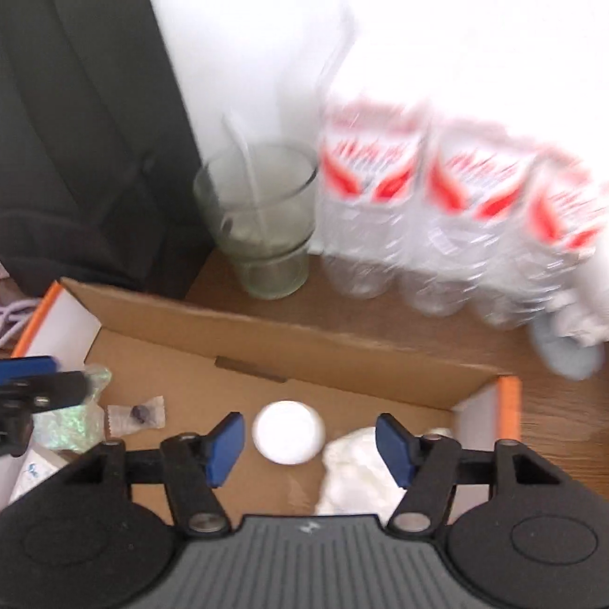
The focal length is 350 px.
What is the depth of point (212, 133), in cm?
23.6
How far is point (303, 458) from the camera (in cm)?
21.1
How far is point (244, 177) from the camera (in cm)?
23.5
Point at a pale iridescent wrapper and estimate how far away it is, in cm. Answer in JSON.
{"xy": [71, 422], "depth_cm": 18.8}
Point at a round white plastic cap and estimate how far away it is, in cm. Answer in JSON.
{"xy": [289, 438], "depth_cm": 21.4}
